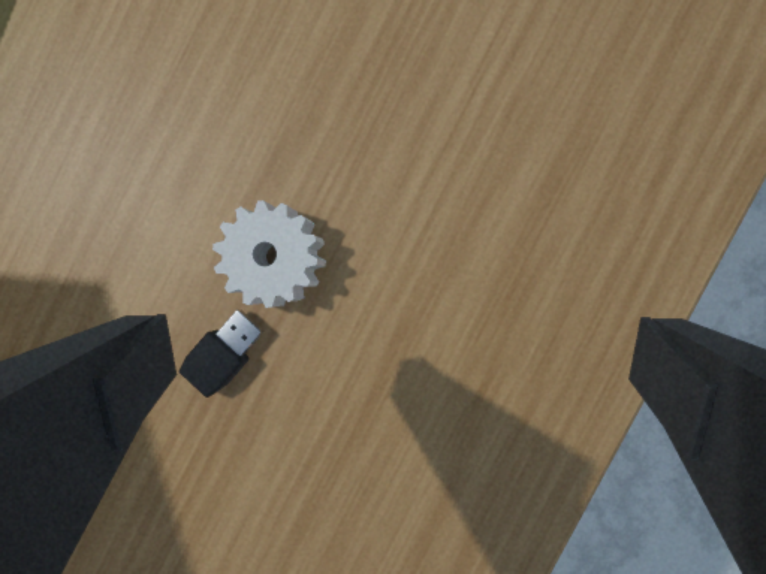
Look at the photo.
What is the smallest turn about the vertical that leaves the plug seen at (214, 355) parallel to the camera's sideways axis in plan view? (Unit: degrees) 48
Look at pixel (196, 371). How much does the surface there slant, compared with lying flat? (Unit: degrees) 5
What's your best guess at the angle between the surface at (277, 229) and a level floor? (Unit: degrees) 0
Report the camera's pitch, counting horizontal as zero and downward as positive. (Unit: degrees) 86
